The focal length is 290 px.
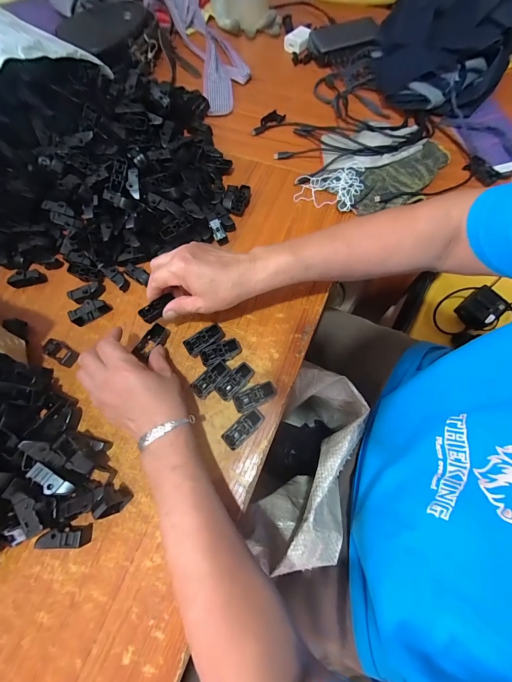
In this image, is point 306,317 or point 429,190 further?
point 429,190

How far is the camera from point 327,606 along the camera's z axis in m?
0.332

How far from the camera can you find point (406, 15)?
1.726ft

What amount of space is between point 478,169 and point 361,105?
0.230 metres

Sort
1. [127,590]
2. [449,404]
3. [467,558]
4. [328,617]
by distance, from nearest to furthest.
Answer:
[467,558] → [449,404] → [127,590] → [328,617]

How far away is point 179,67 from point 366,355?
66.1cm

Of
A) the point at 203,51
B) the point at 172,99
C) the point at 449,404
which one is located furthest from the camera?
the point at 203,51

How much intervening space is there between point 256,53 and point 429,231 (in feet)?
1.862

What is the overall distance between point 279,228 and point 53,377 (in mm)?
374

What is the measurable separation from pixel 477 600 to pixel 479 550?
0.030 m

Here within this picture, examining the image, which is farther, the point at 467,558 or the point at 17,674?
the point at 17,674

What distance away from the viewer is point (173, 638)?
285 millimetres

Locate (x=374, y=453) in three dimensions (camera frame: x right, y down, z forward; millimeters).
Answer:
(141, 133, 346)

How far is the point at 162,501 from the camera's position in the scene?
264 mm

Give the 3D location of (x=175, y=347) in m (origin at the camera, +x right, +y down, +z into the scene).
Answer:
(-0.106, 0.008, 0.385)

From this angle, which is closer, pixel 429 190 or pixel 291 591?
pixel 291 591

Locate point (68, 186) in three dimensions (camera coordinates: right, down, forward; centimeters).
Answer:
(-28.1, -23.3, 43.9)

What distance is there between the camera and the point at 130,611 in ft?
0.959

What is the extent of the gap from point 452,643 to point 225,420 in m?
0.251

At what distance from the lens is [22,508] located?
0.288 meters

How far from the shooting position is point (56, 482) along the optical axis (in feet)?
1.002

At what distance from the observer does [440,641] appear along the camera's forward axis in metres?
0.181

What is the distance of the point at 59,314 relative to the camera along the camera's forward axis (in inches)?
16.26
